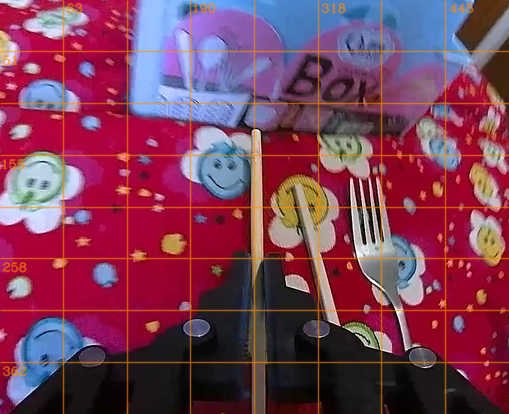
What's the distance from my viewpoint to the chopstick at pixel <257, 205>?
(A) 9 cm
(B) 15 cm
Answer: B
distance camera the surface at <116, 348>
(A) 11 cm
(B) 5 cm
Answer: A
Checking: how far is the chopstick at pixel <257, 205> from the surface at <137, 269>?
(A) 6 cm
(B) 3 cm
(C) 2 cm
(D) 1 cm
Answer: A
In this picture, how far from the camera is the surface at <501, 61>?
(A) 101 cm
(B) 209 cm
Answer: A
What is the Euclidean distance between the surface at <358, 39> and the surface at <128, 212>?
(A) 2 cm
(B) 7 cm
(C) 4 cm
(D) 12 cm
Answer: D
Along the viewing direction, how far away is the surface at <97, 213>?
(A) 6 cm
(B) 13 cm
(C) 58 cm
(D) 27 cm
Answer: B
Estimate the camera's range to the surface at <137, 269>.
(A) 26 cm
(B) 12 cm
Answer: B
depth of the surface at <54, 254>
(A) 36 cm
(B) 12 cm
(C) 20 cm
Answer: B
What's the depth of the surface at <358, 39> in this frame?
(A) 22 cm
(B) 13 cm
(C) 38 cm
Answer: B
